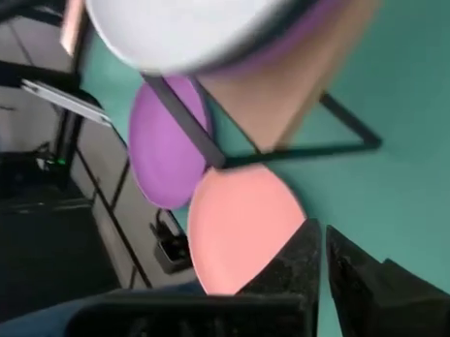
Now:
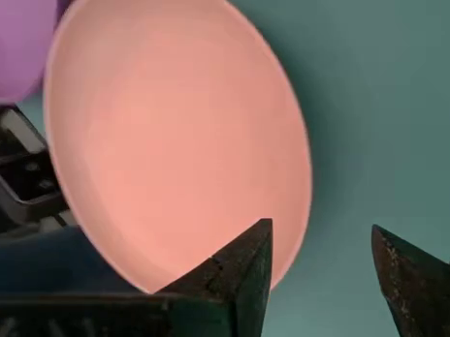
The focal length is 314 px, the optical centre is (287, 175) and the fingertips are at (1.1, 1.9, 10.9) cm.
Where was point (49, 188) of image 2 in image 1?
[184, 255]
